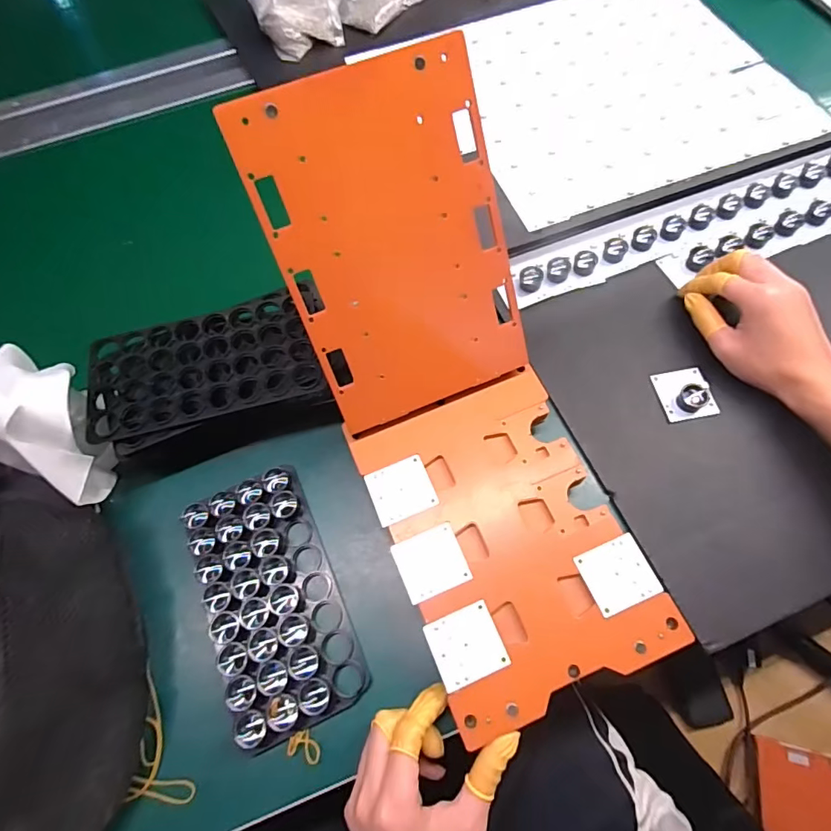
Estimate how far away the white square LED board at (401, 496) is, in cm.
38.1
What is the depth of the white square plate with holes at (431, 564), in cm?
35.7
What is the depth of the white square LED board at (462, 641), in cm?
33.4
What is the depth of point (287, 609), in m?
0.37
